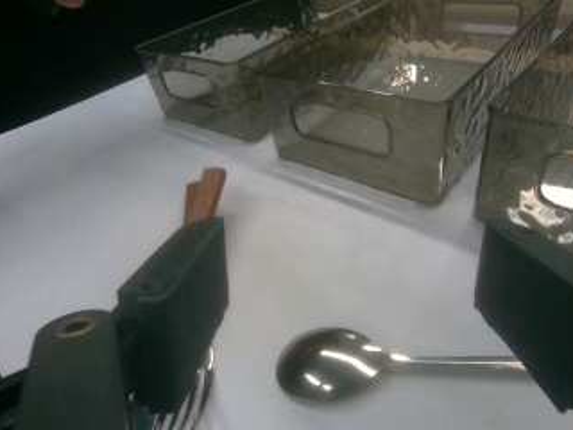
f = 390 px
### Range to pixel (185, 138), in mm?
402 mm

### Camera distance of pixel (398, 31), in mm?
441 mm

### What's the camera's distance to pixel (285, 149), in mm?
328 mm

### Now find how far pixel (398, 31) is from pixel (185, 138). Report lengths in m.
0.271 m

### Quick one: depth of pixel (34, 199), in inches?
14.3 in

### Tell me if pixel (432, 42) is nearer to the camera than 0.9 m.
yes

